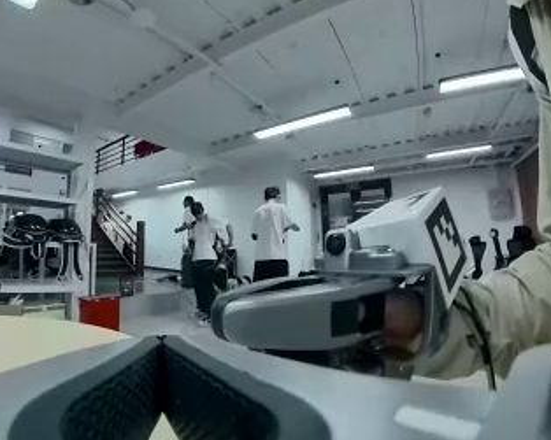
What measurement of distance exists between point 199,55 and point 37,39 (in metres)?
1.544

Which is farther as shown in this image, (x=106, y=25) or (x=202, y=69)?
(x=202, y=69)

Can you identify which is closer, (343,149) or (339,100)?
(339,100)

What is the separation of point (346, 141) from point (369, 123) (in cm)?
72.2

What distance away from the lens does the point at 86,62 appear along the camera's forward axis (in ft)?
6.442

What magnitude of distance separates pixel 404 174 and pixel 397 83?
3.511m

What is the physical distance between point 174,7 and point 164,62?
2.462ft

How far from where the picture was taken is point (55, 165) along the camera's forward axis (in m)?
2.012

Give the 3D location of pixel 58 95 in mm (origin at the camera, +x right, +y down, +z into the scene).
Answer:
(-2332, -1494, 2133)

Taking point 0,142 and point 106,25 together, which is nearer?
point 0,142

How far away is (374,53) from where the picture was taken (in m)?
2.640

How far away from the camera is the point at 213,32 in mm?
2049

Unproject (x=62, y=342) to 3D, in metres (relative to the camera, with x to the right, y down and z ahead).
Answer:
(-0.560, 0.367, 0.537)

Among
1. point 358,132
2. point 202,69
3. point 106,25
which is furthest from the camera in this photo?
point 358,132

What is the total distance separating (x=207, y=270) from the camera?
11.355 ft

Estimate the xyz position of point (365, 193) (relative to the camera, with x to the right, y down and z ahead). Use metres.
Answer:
(2.149, -0.602, 6.645)

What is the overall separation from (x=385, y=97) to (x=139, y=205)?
566.8cm

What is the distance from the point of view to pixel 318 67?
2.821 metres

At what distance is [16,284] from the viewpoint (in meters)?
1.406

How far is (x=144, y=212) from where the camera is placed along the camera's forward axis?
6045mm

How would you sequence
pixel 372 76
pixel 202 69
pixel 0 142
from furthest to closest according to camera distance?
1. pixel 372 76
2. pixel 202 69
3. pixel 0 142

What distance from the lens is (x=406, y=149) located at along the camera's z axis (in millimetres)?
5398

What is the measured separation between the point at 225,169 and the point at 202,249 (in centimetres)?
258.9
